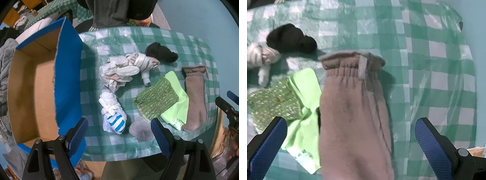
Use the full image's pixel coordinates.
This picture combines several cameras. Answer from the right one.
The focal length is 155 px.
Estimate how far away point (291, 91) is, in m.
0.24
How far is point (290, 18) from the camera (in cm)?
28.7
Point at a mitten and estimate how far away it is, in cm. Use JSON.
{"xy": [355, 126], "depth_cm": 19.5}
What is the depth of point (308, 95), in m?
0.25
